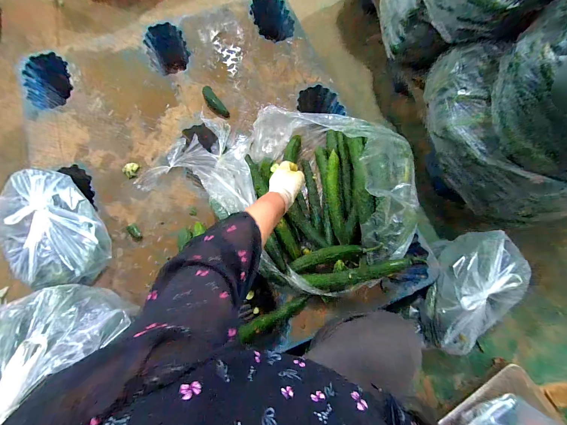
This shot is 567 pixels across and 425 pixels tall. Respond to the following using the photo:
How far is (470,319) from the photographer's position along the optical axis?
60.3cm

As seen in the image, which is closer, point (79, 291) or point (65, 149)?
point (79, 291)

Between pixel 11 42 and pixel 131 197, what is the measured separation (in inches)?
39.04

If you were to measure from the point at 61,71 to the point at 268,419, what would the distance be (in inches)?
49.78

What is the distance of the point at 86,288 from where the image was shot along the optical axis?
1.656 feet

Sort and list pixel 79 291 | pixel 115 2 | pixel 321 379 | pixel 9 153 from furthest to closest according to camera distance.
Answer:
1. pixel 115 2
2. pixel 9 153
3. pixel 79 291
4. pixel 321 379

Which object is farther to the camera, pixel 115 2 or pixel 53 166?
pixel 115 2

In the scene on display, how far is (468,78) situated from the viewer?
0.614 m

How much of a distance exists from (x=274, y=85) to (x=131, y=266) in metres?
0.729

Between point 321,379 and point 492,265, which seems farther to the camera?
point 492,265

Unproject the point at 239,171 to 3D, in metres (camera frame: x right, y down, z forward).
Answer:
(-0.117, -0.110, 0.640)

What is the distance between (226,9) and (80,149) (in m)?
0.723

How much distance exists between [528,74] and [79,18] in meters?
1.652

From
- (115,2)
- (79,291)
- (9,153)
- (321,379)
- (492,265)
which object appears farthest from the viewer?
(115,2)

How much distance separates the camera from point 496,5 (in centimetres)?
50.8

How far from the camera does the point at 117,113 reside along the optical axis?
2.626 feet

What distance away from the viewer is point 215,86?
0.833m

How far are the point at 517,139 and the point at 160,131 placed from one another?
0.971 m

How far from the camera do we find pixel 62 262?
1.838 feet

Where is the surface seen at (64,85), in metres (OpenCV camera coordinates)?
(-0.810, -0.472, 0.896)

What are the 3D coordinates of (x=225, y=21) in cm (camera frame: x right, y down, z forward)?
(-21.5, -70.6, 89.6)

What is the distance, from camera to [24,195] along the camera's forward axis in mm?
590

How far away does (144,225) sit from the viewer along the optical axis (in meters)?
0.699
